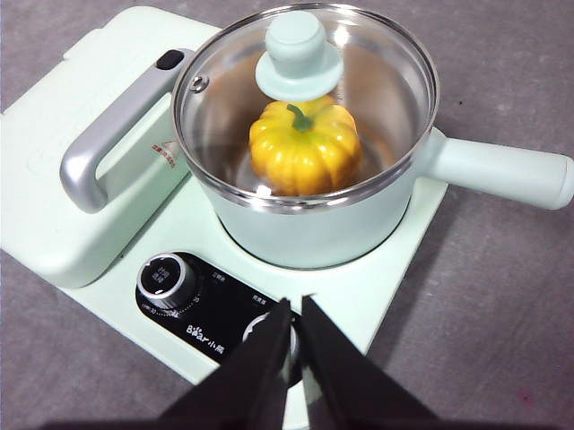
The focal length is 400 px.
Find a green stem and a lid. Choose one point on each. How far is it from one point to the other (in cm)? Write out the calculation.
Green stem: at (301, 123), depth ≈ 27.5 cm
Lid: at (329, 150), depth ≈ 26.7 cm
Difference across the image ≈ 2.7 cm
Depth difference = 27.5 - 26.7 = 0.8 cm
Distance = √(difference across the image² + depth difference²) = √(2.7² + 0.8²) = 2.8 cm
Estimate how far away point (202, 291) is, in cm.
27.7
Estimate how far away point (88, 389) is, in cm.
30.8
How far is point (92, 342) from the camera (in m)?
0.327
